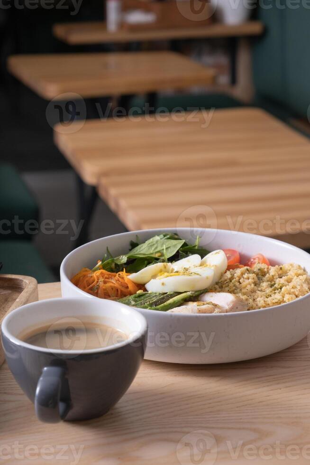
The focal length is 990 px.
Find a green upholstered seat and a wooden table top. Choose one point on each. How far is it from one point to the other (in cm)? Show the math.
Green upholstered seat: at (189, 101), depth: about 302.6 cm
Wooden table top: at (128, 36), depth: about 316.0 cm
Gap in the image plane: about 29.3 cm
Depth gap = 316.0 - 302.6 = 13.4 cm
Straight-line distance = sqrt(gap in the image plane^2 + depth gap^2) = sqrt(29.3^2 + 13.4^2) = 32.2 cm
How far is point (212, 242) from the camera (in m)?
1.502
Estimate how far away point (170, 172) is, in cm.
197.8
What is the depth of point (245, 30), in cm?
317.0
